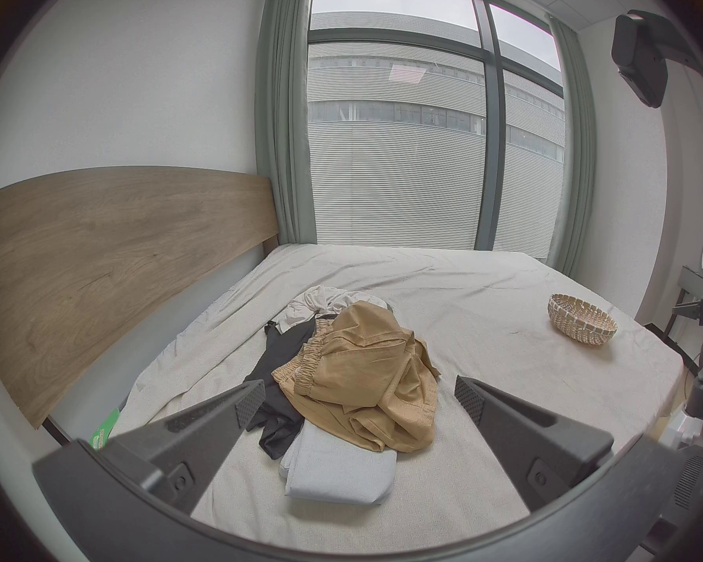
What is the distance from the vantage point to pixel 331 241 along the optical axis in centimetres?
152.6

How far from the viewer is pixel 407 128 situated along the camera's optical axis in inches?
47.61

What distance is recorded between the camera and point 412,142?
1250 mm

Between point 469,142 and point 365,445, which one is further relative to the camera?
point 469,142

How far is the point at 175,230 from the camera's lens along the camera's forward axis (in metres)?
0.50

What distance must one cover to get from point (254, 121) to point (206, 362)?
1448 mm

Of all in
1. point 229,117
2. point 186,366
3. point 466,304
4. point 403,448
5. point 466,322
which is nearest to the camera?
point 403,448

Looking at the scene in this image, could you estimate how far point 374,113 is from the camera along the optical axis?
117.8cm

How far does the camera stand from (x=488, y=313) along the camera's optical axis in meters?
0.61

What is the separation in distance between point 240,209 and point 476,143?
5.567 ft

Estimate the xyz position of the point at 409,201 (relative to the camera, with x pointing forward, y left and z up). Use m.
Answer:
(1.413, -0.426, 0.589)

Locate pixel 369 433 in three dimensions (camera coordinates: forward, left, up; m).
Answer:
(0.270, -0.027, -0.235)

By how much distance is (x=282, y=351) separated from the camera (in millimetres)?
417

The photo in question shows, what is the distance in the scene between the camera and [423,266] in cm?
103.8

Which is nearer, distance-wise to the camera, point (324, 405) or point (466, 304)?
point (324, 405)

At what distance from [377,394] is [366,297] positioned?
39.7cm

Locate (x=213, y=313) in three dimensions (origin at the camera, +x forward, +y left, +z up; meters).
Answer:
(0.598, 0.461, -0.110)

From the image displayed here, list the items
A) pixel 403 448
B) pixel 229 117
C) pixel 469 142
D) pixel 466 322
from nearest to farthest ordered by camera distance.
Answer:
pixel 403 448 → pixel 466 322 → pixel 229 117 → pixel 469 142

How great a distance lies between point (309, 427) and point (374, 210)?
140.8 centimetres

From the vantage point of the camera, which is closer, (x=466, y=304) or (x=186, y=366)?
(x=186, y=366)

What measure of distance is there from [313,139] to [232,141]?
1.954ft

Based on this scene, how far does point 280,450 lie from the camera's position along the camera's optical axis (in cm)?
23.9

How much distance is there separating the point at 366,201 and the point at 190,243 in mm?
1161
